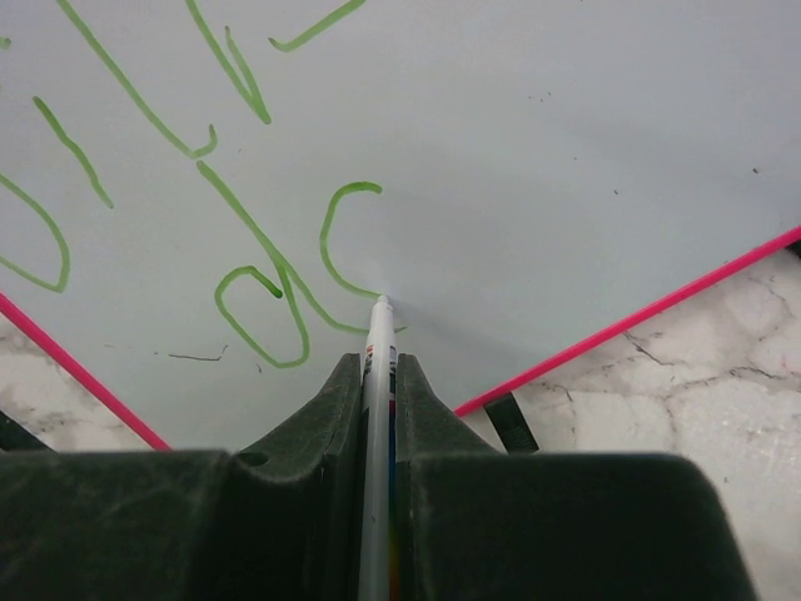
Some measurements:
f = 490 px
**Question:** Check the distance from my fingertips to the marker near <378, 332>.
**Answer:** 1.6cm

